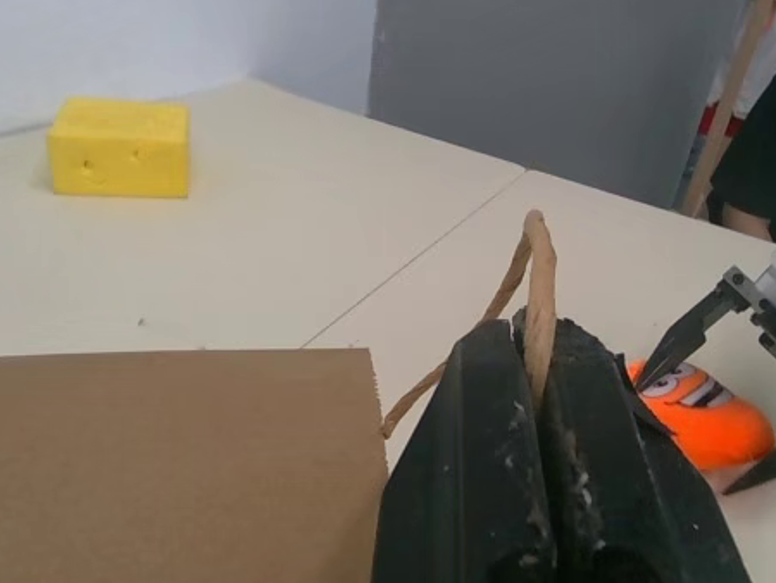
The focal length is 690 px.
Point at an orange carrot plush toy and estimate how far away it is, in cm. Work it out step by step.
Pixel: (721, 432)
Opposite edges: (674, 371), (746, 463)
Apparent size = sqrt((746 - 674)^2 + (463 - 371)^2) = 117 px
True size ≈ 6.0 cm
Depth = focal length * true size / apparent size = 690 * 6.0 / 117 = 35.4 cm
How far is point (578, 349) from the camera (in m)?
0.078
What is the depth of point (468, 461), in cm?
6.2
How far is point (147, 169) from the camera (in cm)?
51.0
